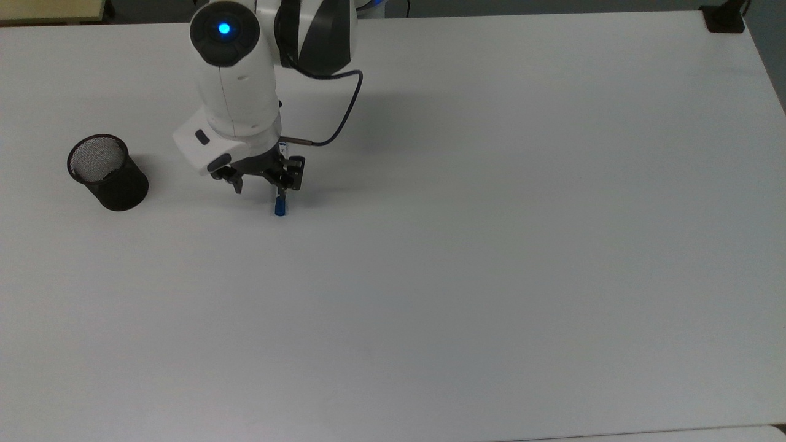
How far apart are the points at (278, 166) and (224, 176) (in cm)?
10.4
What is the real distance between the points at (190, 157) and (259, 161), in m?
0.093
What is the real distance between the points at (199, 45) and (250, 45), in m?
0.050
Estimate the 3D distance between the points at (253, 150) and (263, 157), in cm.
3.8
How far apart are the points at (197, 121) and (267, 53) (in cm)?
15.2
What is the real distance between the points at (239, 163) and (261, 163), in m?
0.029
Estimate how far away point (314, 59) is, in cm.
63.7
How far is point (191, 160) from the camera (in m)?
0.654
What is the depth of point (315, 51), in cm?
62.7
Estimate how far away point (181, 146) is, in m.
0.659
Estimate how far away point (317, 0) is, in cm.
61.5
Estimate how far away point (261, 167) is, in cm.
73.3
